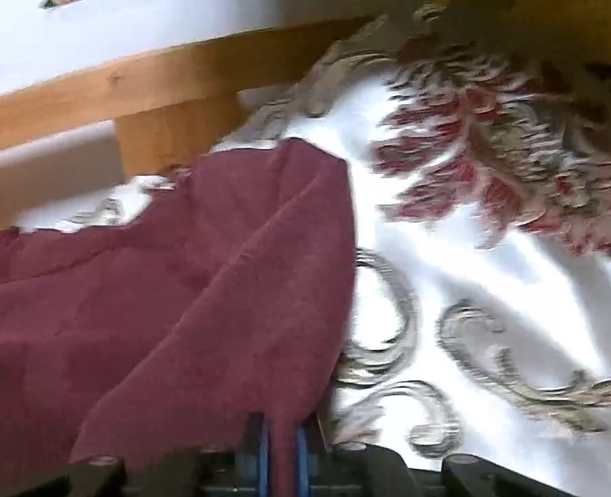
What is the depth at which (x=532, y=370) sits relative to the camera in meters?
0.168

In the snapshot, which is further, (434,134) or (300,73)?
(300,73)

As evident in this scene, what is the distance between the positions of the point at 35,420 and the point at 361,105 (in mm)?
254

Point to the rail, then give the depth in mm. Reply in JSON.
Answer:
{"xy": [67, 99], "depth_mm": 436}

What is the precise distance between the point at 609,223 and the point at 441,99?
121 millimetres

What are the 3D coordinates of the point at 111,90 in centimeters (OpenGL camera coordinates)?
(-17.9, 15.2, -44.2)

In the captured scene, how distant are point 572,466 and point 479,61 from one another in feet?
0.823

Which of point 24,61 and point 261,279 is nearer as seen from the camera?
point 261,279

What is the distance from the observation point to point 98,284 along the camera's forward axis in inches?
10.60

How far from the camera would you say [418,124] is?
272mm

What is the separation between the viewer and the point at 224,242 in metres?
0.268

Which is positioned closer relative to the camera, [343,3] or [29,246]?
[29,246]

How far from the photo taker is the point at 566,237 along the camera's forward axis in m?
0.209

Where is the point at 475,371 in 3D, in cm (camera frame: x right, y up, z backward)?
(6.1, -4.3, -17.2)

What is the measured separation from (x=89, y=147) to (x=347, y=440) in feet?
1.389

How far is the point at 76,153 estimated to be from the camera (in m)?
0.476

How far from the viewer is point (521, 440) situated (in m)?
0.144

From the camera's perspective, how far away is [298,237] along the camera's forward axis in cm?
19.9
